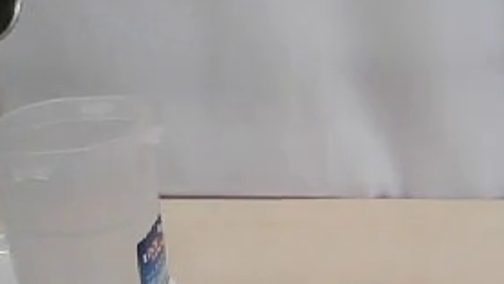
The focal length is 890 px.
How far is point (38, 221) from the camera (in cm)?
39.3
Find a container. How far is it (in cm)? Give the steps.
Pixel: (69, 161)
Edges: (18, 281), (167, 268)
Apparent span = √((167 - 18)² + (281 - 268)²) = 150 px
Physical span ≈ 6.8 cm
Distance = focal length · physical span / apparent span = 890 · 6.8 / 150 = 40.3 cm
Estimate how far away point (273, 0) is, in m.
0.672
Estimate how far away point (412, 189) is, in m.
0.714
